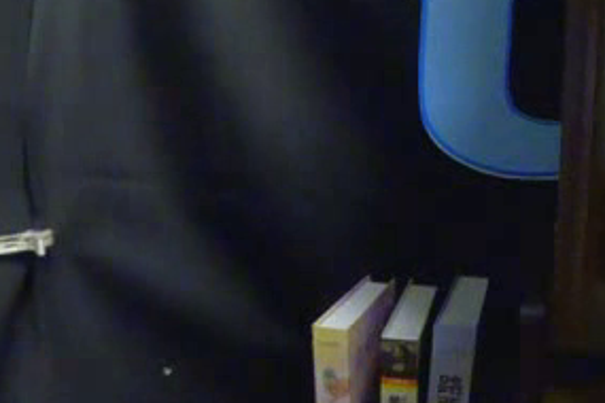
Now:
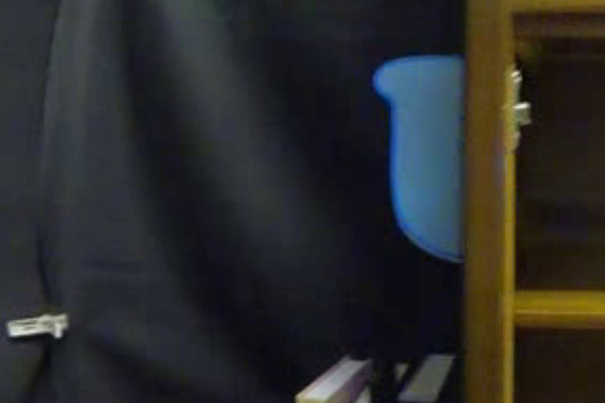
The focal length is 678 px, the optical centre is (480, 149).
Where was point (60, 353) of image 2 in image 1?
[44, 273]
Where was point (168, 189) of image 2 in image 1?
[170, 93]
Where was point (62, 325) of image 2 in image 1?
[47, 242]
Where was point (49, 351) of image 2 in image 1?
[32, 271]
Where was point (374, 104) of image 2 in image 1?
out of view
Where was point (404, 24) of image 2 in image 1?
out of view
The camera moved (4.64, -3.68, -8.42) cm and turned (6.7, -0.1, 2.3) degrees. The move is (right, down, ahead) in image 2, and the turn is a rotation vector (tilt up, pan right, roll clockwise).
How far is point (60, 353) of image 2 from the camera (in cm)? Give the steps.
In image 1: (44, 273)
Lens distortion: too large to triangulate
Depth by eye ≈ 81.2 cm
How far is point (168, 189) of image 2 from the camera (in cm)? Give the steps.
In image 1: (170, 93)
Lens distortion: too large to triangulate
Depth by eye ≈ 91.0 cm
